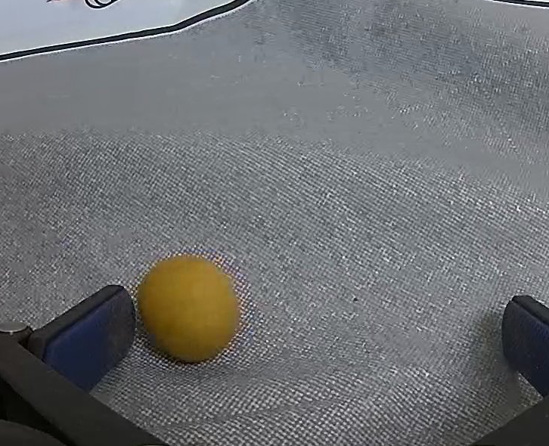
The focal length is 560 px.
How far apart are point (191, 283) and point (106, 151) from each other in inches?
3.42

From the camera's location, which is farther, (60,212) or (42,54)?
(42,54)

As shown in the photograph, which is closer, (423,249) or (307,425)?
(307,425)

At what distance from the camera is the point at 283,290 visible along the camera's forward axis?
151mm

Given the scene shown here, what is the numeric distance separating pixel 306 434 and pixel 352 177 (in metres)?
0.087

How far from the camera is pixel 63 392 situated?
0.075m

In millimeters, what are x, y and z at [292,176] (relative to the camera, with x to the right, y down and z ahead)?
(6, -15, 181)

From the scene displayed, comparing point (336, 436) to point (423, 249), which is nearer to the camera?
point (336, 436)

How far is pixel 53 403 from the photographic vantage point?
0.072 meters

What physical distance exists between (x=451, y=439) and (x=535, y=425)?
2.39 inches

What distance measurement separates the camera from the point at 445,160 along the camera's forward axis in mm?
184

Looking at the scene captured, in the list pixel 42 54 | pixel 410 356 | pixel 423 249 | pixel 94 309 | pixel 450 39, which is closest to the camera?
pixel 94 309

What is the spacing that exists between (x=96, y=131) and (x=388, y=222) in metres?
0.112

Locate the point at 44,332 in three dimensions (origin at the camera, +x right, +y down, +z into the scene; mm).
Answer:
(-43, 21, 100)

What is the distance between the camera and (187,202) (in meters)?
0.176

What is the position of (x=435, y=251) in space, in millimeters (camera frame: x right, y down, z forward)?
(46, 9, 159)

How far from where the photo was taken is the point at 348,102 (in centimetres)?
20.6

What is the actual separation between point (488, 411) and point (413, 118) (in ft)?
0.370

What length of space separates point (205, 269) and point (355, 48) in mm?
134

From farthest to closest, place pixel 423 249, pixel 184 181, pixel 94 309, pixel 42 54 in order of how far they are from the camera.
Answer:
pixel 42 54 → pixel 184 181 → pixel 423 249 → pixel 94 309

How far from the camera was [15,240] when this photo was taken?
0.545ft

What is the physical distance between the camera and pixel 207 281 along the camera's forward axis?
0.427 feet

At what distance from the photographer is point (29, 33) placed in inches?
10.27
